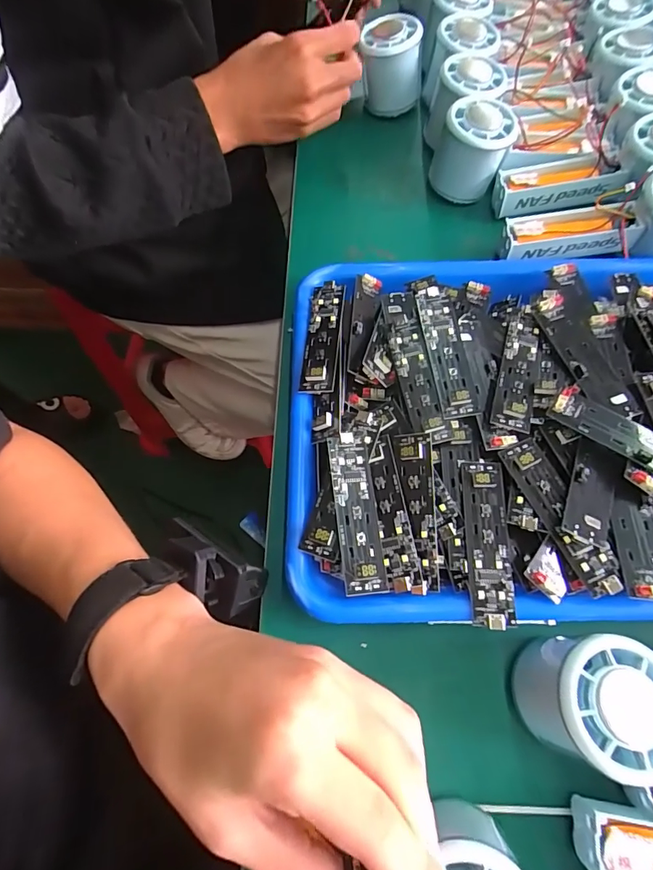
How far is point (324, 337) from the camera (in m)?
0.305
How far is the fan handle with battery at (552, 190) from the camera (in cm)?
37.3
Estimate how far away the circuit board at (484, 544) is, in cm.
25.3
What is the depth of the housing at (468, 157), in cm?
37.8
